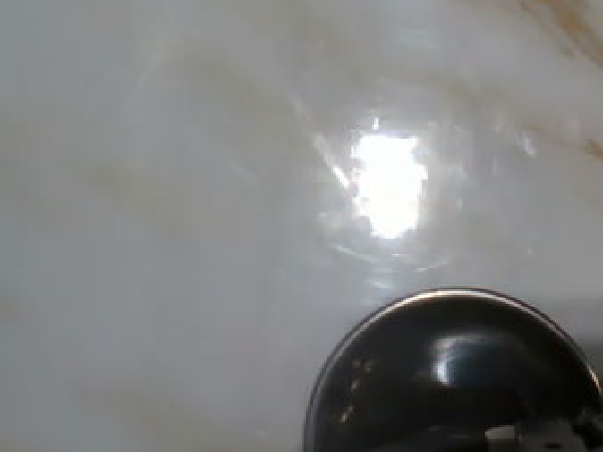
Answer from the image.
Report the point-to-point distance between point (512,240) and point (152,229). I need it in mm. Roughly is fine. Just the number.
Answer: 98
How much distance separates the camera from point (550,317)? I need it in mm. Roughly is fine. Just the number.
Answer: 216
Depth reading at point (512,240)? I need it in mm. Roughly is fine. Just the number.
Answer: 218
